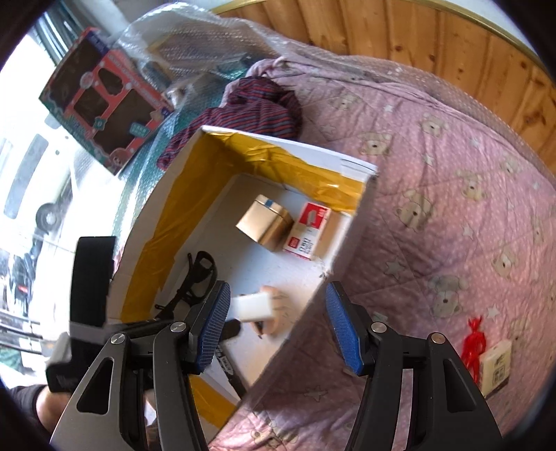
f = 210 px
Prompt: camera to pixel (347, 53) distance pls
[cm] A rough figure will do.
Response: 32

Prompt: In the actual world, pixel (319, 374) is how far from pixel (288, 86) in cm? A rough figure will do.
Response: 53

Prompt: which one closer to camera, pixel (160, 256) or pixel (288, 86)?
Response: pixel (160, 256)

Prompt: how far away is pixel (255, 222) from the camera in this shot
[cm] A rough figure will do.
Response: 26

